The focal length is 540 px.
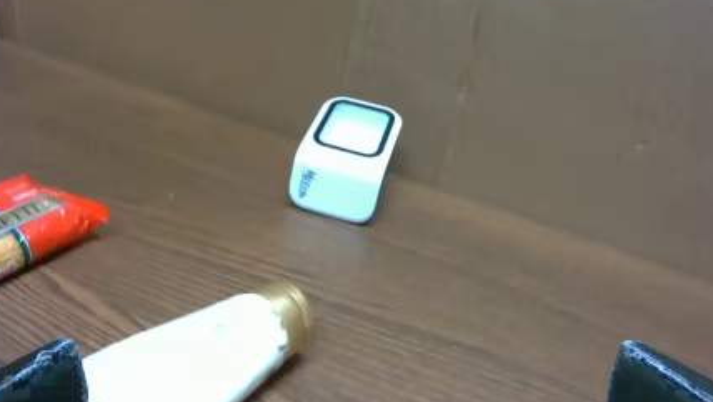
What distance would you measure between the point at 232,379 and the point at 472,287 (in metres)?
0.244

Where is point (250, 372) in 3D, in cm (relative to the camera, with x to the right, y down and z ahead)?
(-6.0, 9.6, 30.8)

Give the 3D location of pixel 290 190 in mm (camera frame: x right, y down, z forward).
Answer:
(-66, -11, 539)

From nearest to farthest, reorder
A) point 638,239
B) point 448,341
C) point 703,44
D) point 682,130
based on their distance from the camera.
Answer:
point 448,341, point 703,44, point 682,130, point 638,239

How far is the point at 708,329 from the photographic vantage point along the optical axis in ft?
1.594

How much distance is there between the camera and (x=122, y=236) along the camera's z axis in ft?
1.465

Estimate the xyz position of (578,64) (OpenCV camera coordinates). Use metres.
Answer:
(0.227, -0.140, 0.549)

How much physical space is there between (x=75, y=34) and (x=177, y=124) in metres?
0.310

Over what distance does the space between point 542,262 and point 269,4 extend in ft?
1.465

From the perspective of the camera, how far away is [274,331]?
12.78 inches

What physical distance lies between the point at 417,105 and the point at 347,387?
1.235ft

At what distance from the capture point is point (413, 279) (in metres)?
0.471

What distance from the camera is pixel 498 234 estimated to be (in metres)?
0.575

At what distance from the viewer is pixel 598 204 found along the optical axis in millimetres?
591

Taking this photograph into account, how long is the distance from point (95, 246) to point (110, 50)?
497mm

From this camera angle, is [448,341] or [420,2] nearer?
[448,341]

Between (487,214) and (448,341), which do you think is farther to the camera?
(487,214)

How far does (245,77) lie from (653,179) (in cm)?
50.5

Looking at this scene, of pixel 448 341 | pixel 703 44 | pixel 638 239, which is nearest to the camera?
pixel 448 341

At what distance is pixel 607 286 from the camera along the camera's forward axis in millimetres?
521

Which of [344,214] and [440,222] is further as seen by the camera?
[440,222]

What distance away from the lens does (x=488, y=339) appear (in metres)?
0.416

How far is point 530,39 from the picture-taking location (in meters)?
0.559
